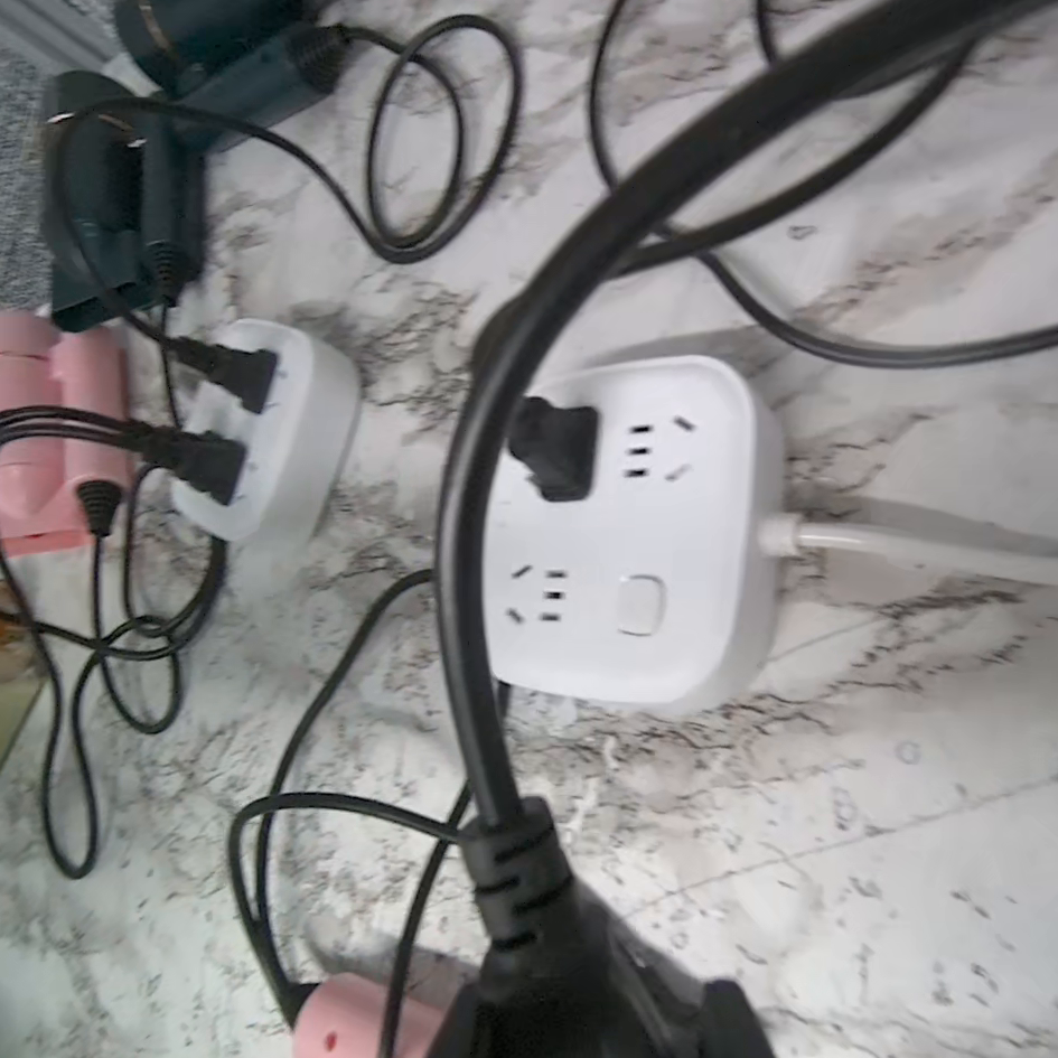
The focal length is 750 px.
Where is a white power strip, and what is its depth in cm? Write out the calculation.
Location: (632, 577)
Endpoints: (622, 704), (642, 362)
Span in pixels = sqrt((642 - 622)^2 + (704 - 362)^2) = 343 px
Real span ≈ 9.8 cm
Distance = focal length * real span / span in pixels = 750 * 9.8 / 343 = 21.4 cm
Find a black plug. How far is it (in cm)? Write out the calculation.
Location: (550, 432)
Endpoints: (546, 499), (556, 407)
Span in pixels = sqrt((556 - 546)^2 + (499 - 407)^2) = 93 px
Real span ≈ 2.8 cm
Distance = focal length * real span / span in pixels = 750 * 2.8 / 93 = 22.6 cm
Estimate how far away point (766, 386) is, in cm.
24.1
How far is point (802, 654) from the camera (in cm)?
21.8
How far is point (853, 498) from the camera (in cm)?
21.8
